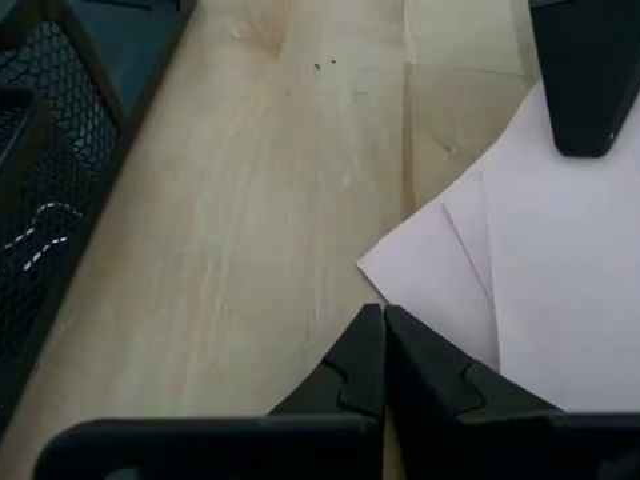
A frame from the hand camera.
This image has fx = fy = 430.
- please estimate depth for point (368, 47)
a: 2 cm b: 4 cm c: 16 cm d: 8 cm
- c
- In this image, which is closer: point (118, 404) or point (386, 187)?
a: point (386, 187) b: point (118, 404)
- b
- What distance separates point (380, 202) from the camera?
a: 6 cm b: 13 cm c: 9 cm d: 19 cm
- b
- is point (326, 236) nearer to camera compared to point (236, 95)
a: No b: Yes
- b
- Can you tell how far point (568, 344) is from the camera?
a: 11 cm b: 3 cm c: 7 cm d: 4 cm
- a
